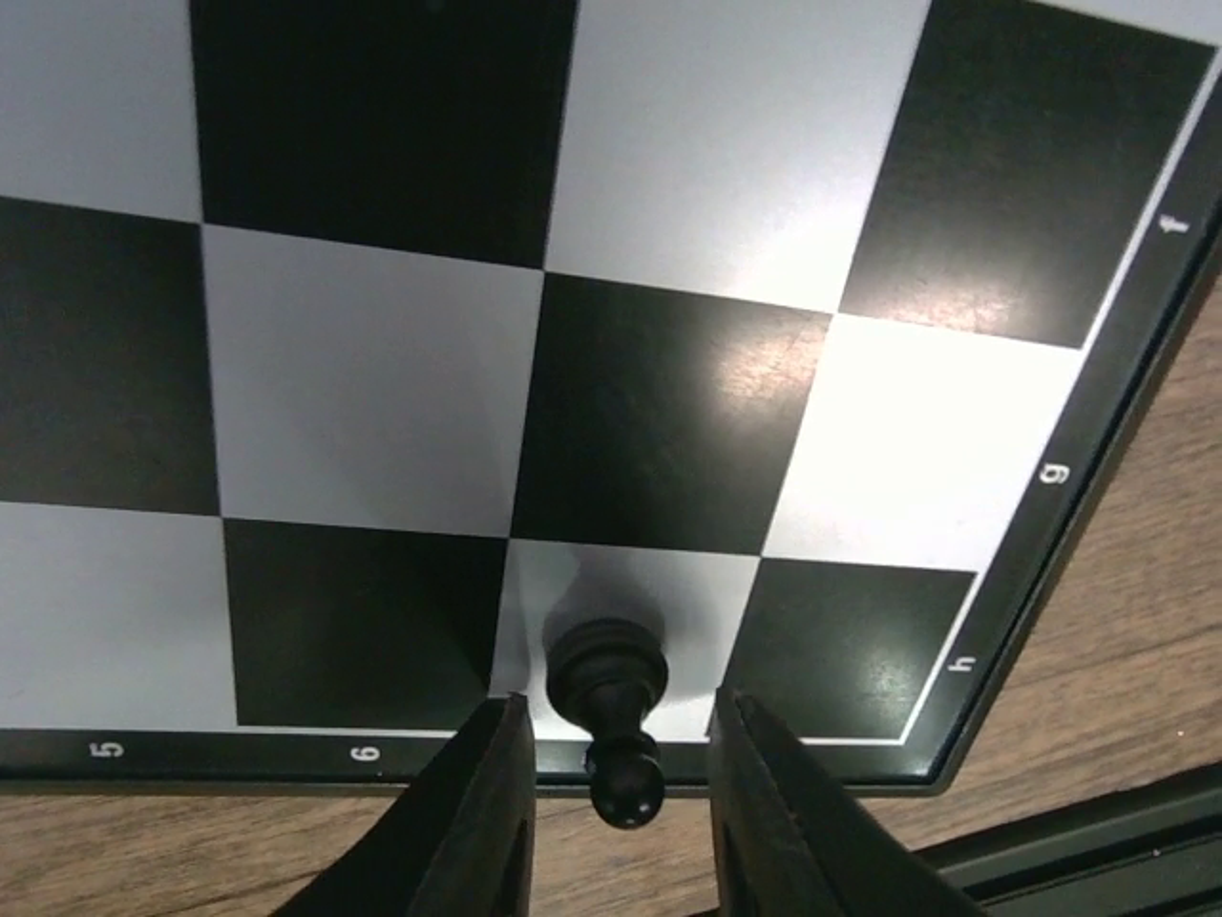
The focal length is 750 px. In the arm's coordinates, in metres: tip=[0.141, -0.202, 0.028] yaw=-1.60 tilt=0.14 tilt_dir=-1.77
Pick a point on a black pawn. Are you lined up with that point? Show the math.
Black pawn: at (608, 673)
Spot straight below the gripper: (623, 737)
Offset right in the picture ~ -0.001 m
Offset up in the picture ~ 0.009 m
Picture right, in the arm's axes = (cos(yaw), sin(yaw)) = (cos(-1.60), sin(-1.60)) = (-0.029, -1.000)
Picture up, in the arm's axes = (-sin(yaw), cos(yaw)) = (1.000, -0.029)
Move = offset right * picture right + offset up * picture up = -0.001 * (-0.029, -1.000) + 0.009 * (1.000, -0.029) = (0.009, 0.001) m
Goal = tip + move = (0.141, -0.202) + (0.009, 0.001) = (0.150, -0.201) m
Length of the move = sqrt(0.009**2 + 0.001**2) = 0.009 m
Lined up (within 0.02 m)? 0.009 < 0.02, so yes
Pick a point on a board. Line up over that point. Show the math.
Board: at (443, 333)
Spot straight below the gripper: (623, 737)
Offset right in the picture ~ -0.018 m
Offset up in the picture ~ 0.052 m
Picture right, in the arm's axes = (cos(yaw), sin(yaw)) = (cos(-1.60), sin(-1.60)) = (-0.029, -1.000)
Picture up, in the arm's axes = (-sin(yaw), cos(yaw)) = (1.000, -0.029)
Move = offset right * picture right + offset up * picture up = -0.018 * (-0.029, -1.000) + 0.052 * (1.000, -0.029) = (0.053, 0.016) m
Goal = tip + move = (0.141, -0.202) + (0.053, 0.016) = (0.194, -0.186) m
Length of the move = sqrt(0.053**2 + 0.016**2) = 0.055 m
Already lined up (within 0.02 m)? 0.055 >= 0.02, so no
